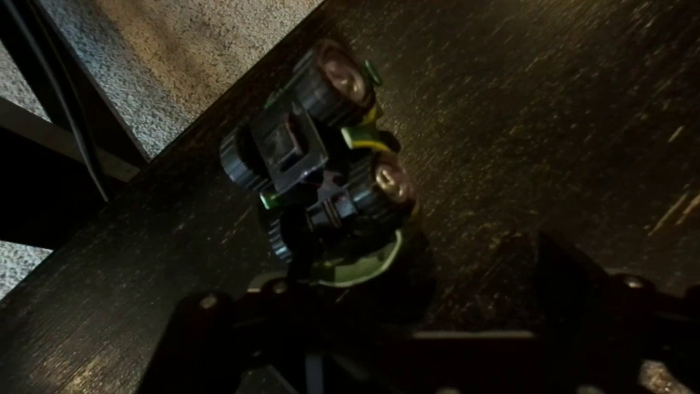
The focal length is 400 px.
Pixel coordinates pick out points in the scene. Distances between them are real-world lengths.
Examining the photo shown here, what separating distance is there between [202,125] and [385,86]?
0.095m

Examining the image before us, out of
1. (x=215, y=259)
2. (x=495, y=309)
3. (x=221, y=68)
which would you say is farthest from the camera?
(x=221, y=68)

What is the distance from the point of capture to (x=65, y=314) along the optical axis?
19.0 cm

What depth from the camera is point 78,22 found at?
77.3 centimetres

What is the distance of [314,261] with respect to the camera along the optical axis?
0.434 feet

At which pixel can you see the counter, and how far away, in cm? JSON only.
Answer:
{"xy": [519, 137], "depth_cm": 18.2}

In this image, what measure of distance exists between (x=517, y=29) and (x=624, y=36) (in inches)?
1.89

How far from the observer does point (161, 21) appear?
743 mm

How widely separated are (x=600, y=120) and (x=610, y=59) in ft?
0.103

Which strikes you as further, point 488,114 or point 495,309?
point 488,114

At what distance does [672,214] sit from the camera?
0.542ft

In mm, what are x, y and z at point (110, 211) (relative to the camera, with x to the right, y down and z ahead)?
(-121, 6, 201)

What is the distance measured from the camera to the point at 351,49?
207 mm

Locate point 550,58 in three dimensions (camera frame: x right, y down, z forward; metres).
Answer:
(0.093, -0.067, 0.190)

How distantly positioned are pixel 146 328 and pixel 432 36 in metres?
0.195

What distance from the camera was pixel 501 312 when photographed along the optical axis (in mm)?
164

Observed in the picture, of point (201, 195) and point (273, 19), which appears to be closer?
point (201, 195)

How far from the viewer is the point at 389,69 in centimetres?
20.1
